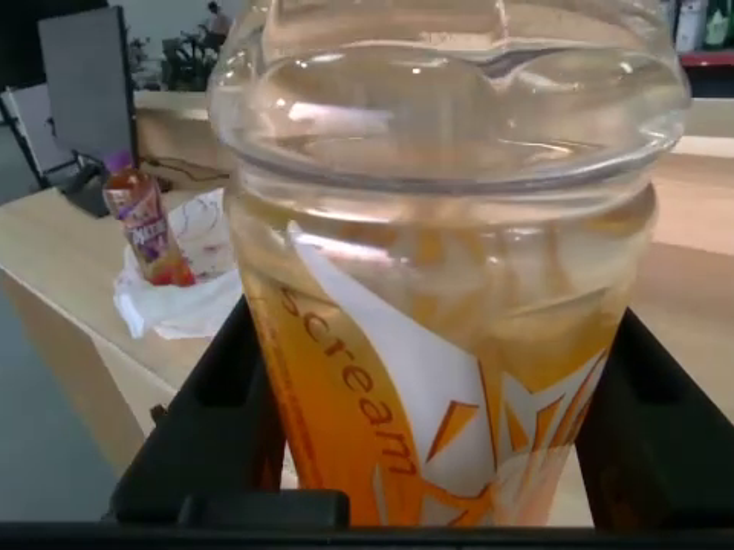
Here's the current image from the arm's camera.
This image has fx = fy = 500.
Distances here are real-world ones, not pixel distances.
Measured point to point, the point at column 710, row 352 and the point at column 702, row 258 are 16.7 cm apart.
The point at column 673, row 312 has a depth from the camera of 50.4 cm.
The estimated distance from the point at column 693, row 280 to the point at column 670, row 196 is 10.6 cm.
In this photo, of the point at column 710, row 352 and the point at column 702, row 258, the more distant one is the point at column 702, row 258.
Relative to the point at column 719, row 338, the point at column 693, row 280 is further back by 7.8 cm.
